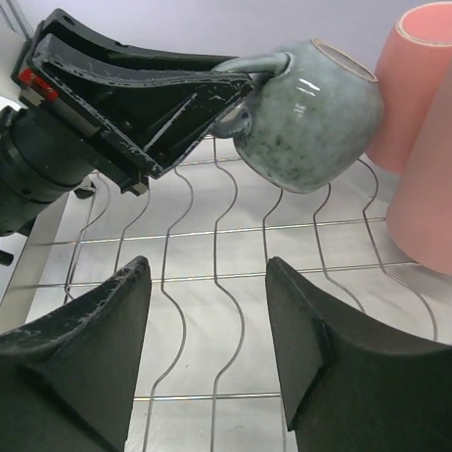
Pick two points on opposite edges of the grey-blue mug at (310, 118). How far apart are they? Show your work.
Real size ≈ 10.4 cm
Endpoints: (239, 57), (356, 159)
Size in the image = √((356 − 239)² + (159 − 57)²) = 155 px
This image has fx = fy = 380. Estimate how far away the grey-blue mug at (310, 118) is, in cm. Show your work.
Depth = focal length × real size ÷ size in the image = 380 × 10.4 ÷ 155 = 25.5 cm
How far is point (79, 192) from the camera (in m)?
0.421
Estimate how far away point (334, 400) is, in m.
0.068
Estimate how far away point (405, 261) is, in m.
0.307
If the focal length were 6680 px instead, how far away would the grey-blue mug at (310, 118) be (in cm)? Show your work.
Depth = focal length × real size ÷ size in the image = 6680 × 10.4 ÷ 155 = 448.2 cm
